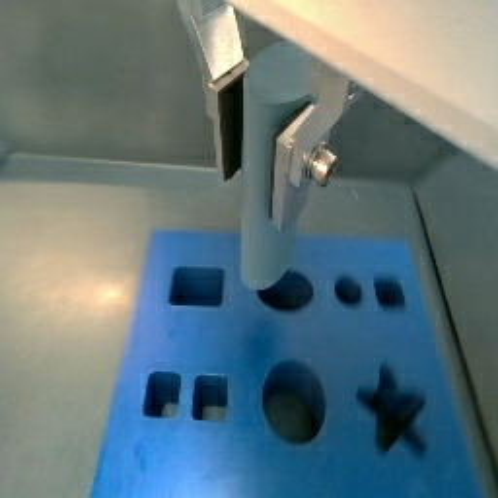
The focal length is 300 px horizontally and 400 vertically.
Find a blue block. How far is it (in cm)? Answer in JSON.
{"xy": [203, 356], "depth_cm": 21.7}
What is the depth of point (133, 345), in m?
0.22
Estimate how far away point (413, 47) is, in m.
0.06
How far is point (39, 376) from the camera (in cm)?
25.9
